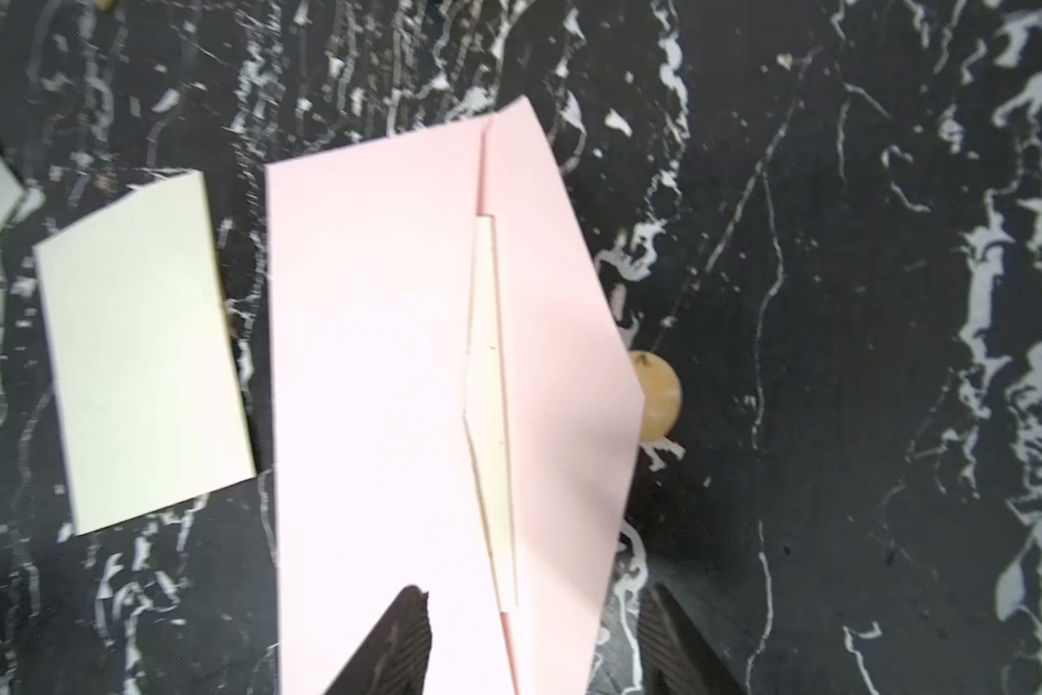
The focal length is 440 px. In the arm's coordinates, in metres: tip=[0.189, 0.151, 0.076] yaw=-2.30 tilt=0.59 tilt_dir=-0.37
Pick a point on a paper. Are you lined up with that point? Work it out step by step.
Paper: pixel (148, 398)
Spot straight below the gripper: (580, 521)
Error right in the picture ≈ -0.210 m
Error up in the picture ≈ 0.039 m
Picture right, in the arm's axes = (cos(yaw), sin(yaw)) = (cos(-2.30), sin(-2.30)) = (-0.666, -0.746)
Picture up, in the arm's axes = (-sin(yaw), cos(yaw)) = (0.746, -0.666)
Move = error right * picture right + error up * picture up = -0.210 * (-0.666, -0.746) + 0.039 * (0.746, -0.666) = (0.169, 0.131) m
Goal = tip + move = (0.189, 0.151) + (0.169, 0.131) = (0.358, 0.282) m
Length of the move = sqrt(0.169^2 + 0.131^2) = 0.214 m
Lined up (within 0.02 m)? 0.214 >= 0.02, so no
